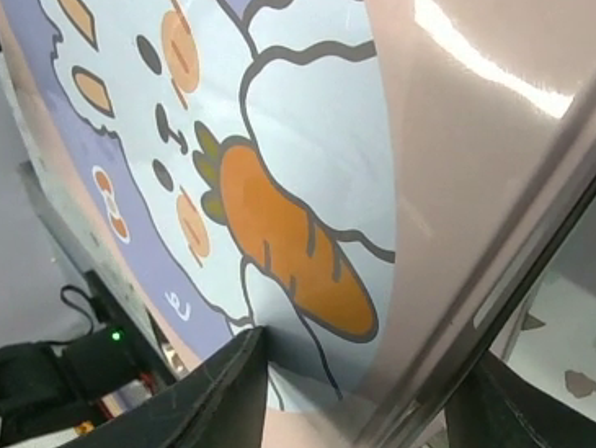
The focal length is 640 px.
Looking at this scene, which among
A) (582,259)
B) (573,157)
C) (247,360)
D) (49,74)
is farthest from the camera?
(49,74)

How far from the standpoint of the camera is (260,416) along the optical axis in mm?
134

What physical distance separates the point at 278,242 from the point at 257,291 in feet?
0.063

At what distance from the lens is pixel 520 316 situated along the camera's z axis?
16.5cm

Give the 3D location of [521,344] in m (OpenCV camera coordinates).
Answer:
(0.062, 0.033, 0.172)

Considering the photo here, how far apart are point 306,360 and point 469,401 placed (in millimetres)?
39

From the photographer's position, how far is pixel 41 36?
185 millimetres

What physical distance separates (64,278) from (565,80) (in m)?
0.936

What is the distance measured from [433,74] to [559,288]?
9.1 centimetres

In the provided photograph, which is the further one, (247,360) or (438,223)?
(247,360)

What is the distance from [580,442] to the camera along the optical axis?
0.255ft

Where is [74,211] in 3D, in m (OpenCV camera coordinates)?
(-0.223, -0.011, 0.669)

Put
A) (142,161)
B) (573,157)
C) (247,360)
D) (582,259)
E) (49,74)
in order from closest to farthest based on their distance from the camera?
(573,157)
(247,360)
(582,259)
(142,161)
(49,74)

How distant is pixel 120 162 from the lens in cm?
17.8

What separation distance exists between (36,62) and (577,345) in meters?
0.170

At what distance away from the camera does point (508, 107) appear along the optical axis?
0.252ft

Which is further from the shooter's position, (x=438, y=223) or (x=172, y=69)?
(x=172, y=69)

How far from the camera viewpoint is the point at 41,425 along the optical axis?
595 mm

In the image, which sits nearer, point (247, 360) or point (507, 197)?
point (507, 197)

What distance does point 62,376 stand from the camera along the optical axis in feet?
2.012

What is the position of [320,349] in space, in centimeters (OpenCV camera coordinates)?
(0.5, 2.5, 13.0)

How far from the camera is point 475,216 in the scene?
0.285 ft
